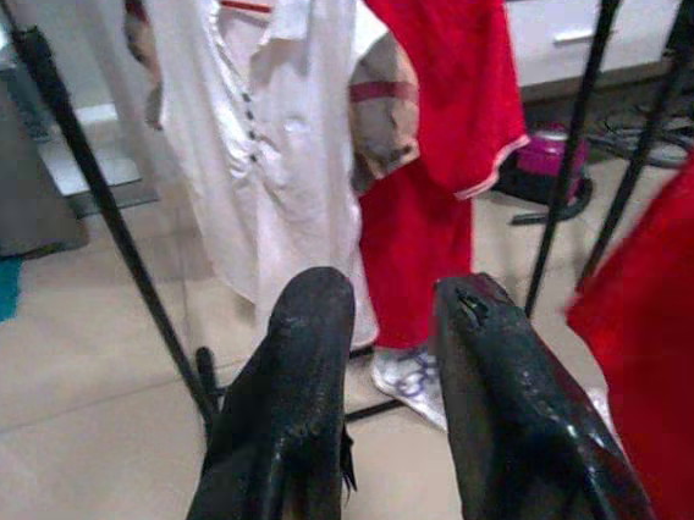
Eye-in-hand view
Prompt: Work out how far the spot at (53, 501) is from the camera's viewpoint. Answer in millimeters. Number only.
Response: 829

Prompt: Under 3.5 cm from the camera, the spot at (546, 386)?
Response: No

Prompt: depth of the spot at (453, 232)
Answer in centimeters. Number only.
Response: 63

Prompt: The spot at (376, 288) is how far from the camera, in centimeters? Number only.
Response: 71

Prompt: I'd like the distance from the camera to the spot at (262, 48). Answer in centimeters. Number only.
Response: 48

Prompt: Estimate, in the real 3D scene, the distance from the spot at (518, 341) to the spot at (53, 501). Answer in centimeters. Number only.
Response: 99

